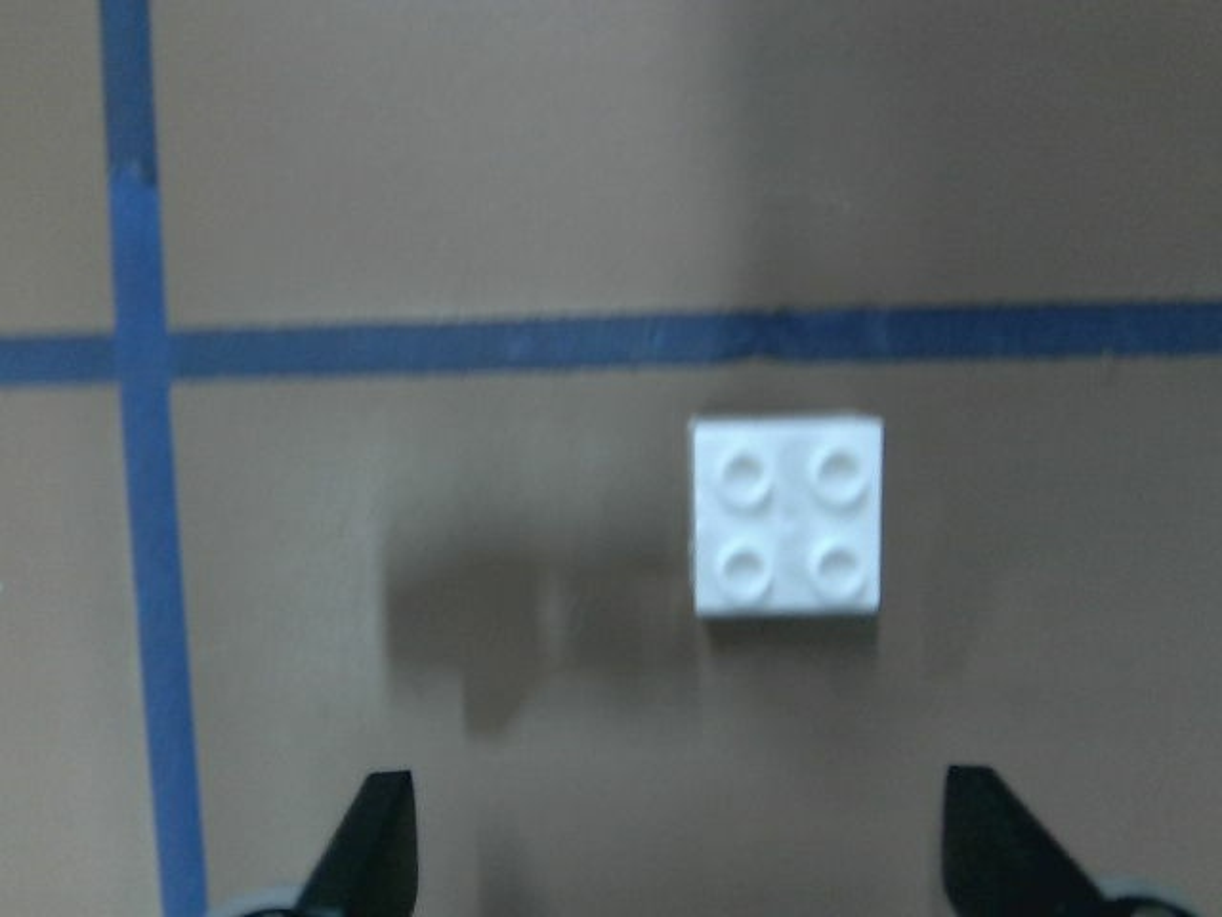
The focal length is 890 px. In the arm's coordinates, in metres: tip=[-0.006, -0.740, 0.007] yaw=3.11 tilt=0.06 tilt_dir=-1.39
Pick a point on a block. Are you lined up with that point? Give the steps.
Block: at (787, 488)
Going straight down, the gripper lands at: (679, 742)
Gap right in the image ≈ 0.018 m
Gap up in the image ≈ 0.053 m
Image right, in the arm's axes = (cos(yaw), sin(yaw)) = (cos(3.11), sin(3.11)) = (-1.000, 0.032)
Image up, in the arm's axes = (-sin(yaw), cos(yaw)) = (-0.032, -1.000)
Move = gap right × image right + gap up × image up = 0.018 × (-1.000, 0.032) + 0.053 × (-0.032, -1.000) = (-0.020, -0.052) m
New position = tip + move = (-0.006, -0.740) + (-0.020, -0.052) = (-0.026, -0.792) m
Length of the move = √((-0.020)² + (-0.052)²) = 0.056 m
Lined up (within 0.02 m)? 0.056 ≥ 0.02, so no
